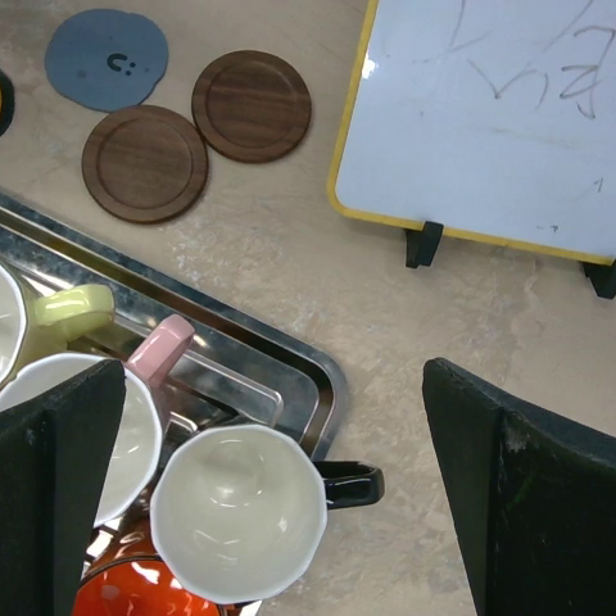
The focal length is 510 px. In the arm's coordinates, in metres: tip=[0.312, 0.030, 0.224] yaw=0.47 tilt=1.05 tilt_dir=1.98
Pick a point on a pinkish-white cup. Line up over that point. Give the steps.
Pinkish-white cup: at (137, 443)
Where the gripper would land: (245, 381)
Gap right in the picture ≈ -0.055 m
Gap up in the picture ≈ -0.031 m
Picture right, in the arm's axes = (cos(yaw), sin(yaw)) = (cos(0.47), sin(0.47)) = (0.892, 0.453)
Picture up, in the arm's axes = (-sin(yaw), cos(yaw)) = (-0.453, 0.892)
Move = gap right × picture right + gap up × picture up = -0.055 × (0.892, 0.453) + (-0.031) × (-0.453, 0.892) = (-0.035, -0.053) m
New position = tip + move = (0.312, 0.030) + (-0.035, -0.053) = (0.277, -0.023) m
Distance to move = √((-0.035)² + (-0.053)²) = 0.064 m
Lined up before the move (within 0.02 m)? 0.064 ≥ 0.02, so no
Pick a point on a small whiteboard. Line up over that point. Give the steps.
Small whiteboard: at (512, 122)
Where the gripper would land: (245, 381)
Gap right in the picture ≈ 0.172 m
Gap up in the picture ≈ 0.167 m
Picture right, in the arm's axes = (cos(yaw), sin(yaw)) = (cos(0.47), sin(0.47)) = (0.892, 0.453)
Picture up, in the arm's axes = (-sin(yaw), cos(yaw)) = (-0.453, 0.892)
Move = gap right × picture right + gap up × picture up = 0.172 × (0.892, 0.453) + 0.167 × (-0.453, 0.892) = (0.078, 0.227) m
New position = tip + move = (0.312, 0.030) + (0.078, 0.227) = (0.390, 0.257) m
Distance to move = √(0.078² + 0.227²) = 0.240 m
Lined up before the move (within 0.02 m)? 0.240 ≥ 0.02, so no
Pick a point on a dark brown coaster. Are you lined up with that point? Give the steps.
Dark brown coaster: at (249, 99)
Where the gripper would land: (245, 381)
Gap right in the picture ≈ 0.002 m
Gap up in the picture ≈ 0.212 m
Picture right, in the arm's axes = (cos(yaw), sin(yaw)) = (cos(0.47), sin(0.47)) = (0.892, 0.453)
Picture up, in the arm's axes = (-sin(yaw), cos(yaw)) = (-0.453, 0.892)
Move = gap right × picture right + gap up × picture up = 0.002 × (0.892, 0.453) + 0.212 × (-0.453, 0.892) = (-0.094, 0.190) m
New position = tip + move = (0.312, 0.030) + (-0.094, 0.190) = (0.218, 0.220) m
Distance to move = √((-0.094)² + 0.190²) = 0.212 m
Lined up (within 0.02 m)? 0.212 ≥ 0.02, so no
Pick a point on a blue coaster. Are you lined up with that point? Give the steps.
Blue coaster: at (107, 57)
Where the gripper would land: (245, 381)
Gap right in the picture ≈ -0.105 m
Gap up in the picture ≈ 0.242 m
Picture right, in the arm's axes = (cos(yaw), sin(yaw)) = (cos(0.47), sin(0.47)) = (0.892, 0.453)
Picture up, in the arm's axes = (-sin(yaw), cos(yaw)) = (-0.453, 0.892)
Move = gap right × picture right + gap up × picture up = -0.105 × (0.892, 0.453) + 0.242 × (-0.453, 0.892) = (-0.203, 0.168) m
New position = tip + move = (0.312, 0.030) + (-0.203, 0.168) = (0.109, 0.198) m
Distance to move = √((-0.203)² + 0.168²) = 0.264 m
Lined up (within 0.02 m)? 0.264 ≥ 0.02, so no
